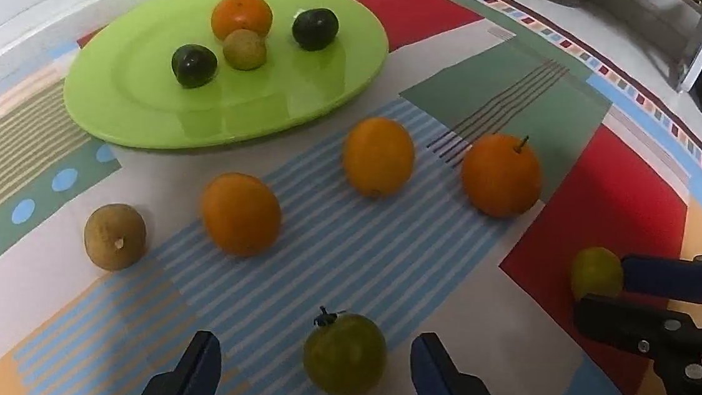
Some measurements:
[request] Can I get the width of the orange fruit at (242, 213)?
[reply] 3.1 centimetres.
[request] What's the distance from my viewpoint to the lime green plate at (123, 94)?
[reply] 20.4 centimetres.
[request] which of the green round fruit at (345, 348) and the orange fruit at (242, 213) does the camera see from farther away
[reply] The orange fruit.
